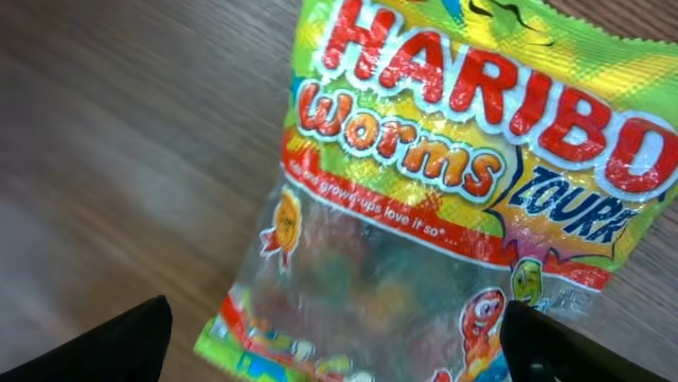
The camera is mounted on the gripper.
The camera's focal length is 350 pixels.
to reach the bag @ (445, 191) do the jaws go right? yes
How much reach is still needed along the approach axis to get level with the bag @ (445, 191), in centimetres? The bag @ (445, 191): 1.9 centimetres.
